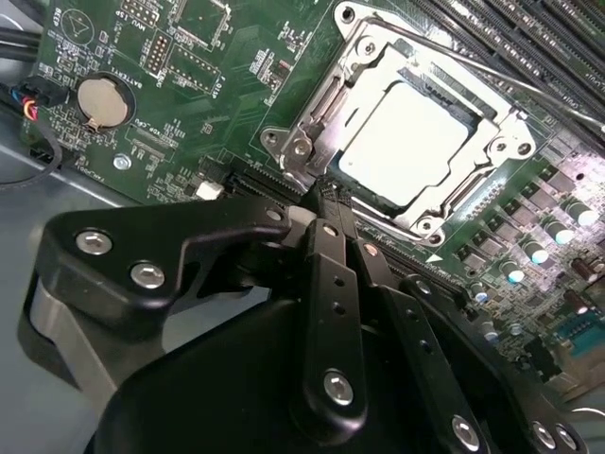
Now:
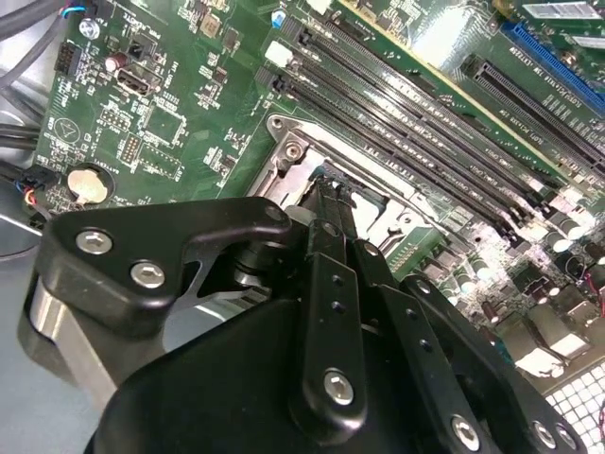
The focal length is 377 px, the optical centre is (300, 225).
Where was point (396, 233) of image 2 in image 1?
[483, 166]
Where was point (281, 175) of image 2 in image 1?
[349, 84]
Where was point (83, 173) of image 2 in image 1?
[97, 86]
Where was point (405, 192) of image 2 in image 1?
[498, 111]
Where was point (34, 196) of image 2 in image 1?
[35, 109]
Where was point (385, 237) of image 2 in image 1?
[469, 172]
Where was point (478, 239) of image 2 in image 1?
[581, 176]
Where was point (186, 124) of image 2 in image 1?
[231, 16]
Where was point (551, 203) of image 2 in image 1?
out of view
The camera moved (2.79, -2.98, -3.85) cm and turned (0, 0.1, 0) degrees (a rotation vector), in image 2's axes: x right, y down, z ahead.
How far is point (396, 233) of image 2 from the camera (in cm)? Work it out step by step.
In image 1: (483, 166)
Lens distortion: small
Corrected for the turn = (483, 166) rotated by (0, -0.1, 0) degrees = (482, 166)
Shift in x = 482 - 396 = 86 px
Pixels from centre = 482 - 300 = 182 px
Depth = (focal length * move right - pixels from centre * move ahead) / shift = (377 * 2.79 - 182 * (-3.85)) / 86 = (1051.83 - (-700.7)) / 86 = 1752.53 / 86 = 20.4 cm
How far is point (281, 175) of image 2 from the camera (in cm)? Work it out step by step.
In image 1: (349, 84)
Lens distortion: small
Corrected for the turn = (349, 84) rotated by (0, -0.1, 0) degrees = (348, 84)
Shift in y = 84 - 175 = -91 px
Pixels from centre = 84 - 225 = -141 px
Depth = (focal length * move down - pixels from centre * move ahead) / shift = (377 * (-2.98) - (-141) * (-3.85)) / (-91) = (-1123.46 - 542.85) / (-91) = -1666.31 / (-91) = 18.3 cm
